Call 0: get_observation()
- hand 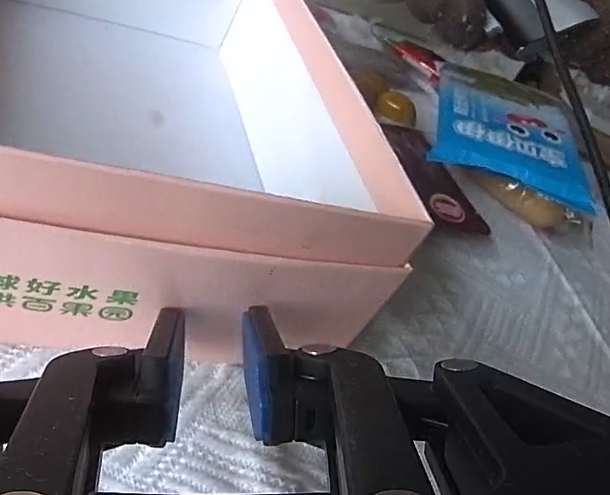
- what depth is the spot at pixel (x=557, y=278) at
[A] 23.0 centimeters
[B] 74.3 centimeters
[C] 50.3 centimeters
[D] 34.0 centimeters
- [D] 34.0 centimeters
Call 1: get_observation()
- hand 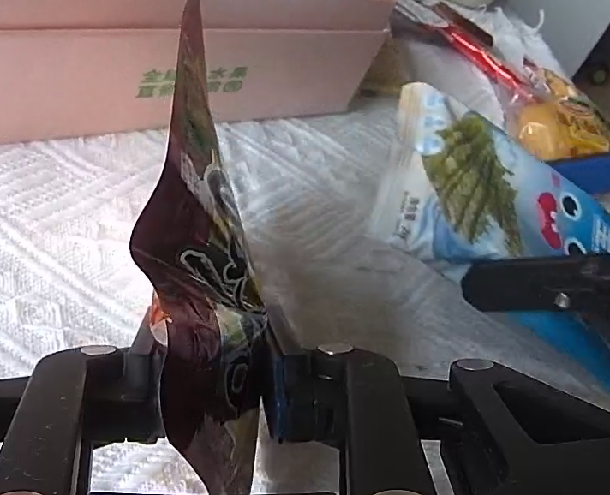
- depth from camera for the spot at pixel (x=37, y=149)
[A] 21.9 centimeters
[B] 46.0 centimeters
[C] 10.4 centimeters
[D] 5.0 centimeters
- [A] 21.9 centimeters
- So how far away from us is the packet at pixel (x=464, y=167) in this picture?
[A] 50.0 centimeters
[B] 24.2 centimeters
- [B] 24.2 centimeters
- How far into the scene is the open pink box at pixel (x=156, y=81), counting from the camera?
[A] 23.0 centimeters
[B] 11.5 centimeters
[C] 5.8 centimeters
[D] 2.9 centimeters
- [A] 23.0 centimeters
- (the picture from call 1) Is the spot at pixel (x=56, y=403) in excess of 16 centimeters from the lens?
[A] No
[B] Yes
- [A] No
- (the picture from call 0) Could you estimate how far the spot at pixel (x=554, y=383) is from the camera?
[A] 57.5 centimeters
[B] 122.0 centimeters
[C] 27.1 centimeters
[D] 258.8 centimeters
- [C] 27.1 centimeters
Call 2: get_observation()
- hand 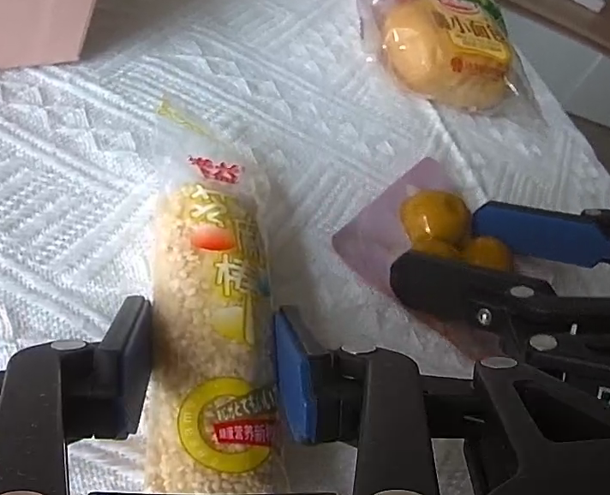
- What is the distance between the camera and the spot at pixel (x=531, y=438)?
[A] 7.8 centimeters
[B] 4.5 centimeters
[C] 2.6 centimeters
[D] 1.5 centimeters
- [A] 7.8 centimeters
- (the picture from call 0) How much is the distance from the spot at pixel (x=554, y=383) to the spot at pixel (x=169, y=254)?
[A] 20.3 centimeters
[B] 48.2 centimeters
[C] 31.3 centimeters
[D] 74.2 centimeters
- [A] 20.3 centimeters
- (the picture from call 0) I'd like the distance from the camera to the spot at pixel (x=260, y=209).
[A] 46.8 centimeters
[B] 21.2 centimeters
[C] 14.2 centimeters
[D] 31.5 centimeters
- [C] 14.2 centimeters
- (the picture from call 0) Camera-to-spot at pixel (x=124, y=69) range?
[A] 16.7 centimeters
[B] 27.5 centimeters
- [B] 27.5 centimeters
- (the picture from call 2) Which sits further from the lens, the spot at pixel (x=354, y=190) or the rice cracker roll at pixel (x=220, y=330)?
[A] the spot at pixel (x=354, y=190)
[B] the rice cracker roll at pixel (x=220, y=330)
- [A] the spot at pixel (x=354, y=190)
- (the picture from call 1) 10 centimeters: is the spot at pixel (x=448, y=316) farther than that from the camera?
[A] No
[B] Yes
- [B] Yes
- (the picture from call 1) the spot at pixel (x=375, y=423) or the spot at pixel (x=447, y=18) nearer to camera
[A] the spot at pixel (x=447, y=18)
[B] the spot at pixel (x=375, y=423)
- [B] the spot at pixel (x=375, y=423)
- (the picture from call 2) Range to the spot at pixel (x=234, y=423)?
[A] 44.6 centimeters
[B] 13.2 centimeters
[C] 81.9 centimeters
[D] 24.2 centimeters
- [B] 13.2 centimeters
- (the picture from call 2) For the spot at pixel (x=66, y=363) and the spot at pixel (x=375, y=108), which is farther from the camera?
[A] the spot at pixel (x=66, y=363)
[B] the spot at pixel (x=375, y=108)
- [B] the spot at pixel (x=375, y=108)
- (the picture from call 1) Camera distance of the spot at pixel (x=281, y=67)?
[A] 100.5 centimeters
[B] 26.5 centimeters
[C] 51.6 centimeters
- [B] 26.5 centimeters
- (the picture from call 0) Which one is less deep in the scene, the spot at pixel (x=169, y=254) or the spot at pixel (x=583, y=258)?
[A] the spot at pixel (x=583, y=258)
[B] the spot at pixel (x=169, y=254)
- [B] the spot at pixel (x=169, y=254)
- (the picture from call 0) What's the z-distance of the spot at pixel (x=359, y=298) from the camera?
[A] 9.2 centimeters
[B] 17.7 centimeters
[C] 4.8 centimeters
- [B] 17.7 centimeters
